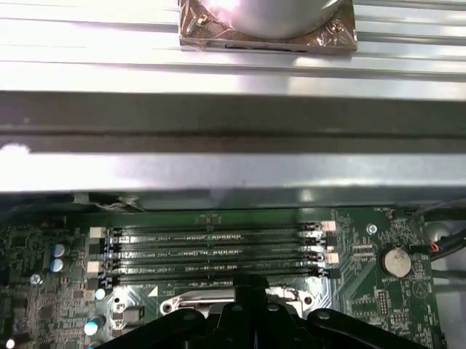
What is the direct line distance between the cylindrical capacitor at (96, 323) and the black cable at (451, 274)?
about 0.264 metres
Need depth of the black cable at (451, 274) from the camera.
about 0.228 metres
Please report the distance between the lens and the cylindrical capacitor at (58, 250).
about 0.181 metres
